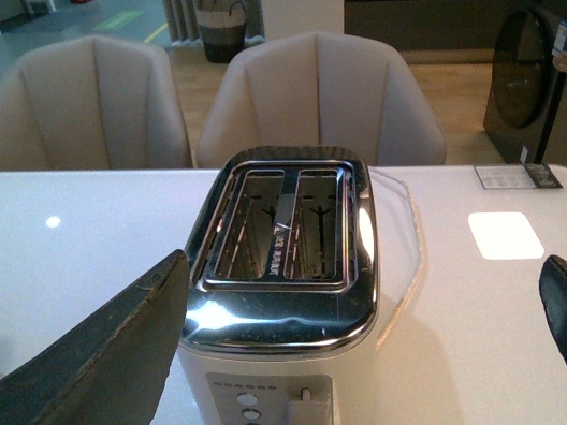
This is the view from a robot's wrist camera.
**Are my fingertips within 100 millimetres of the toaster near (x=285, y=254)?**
no

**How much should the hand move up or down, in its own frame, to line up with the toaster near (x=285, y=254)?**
down 154 millimetres

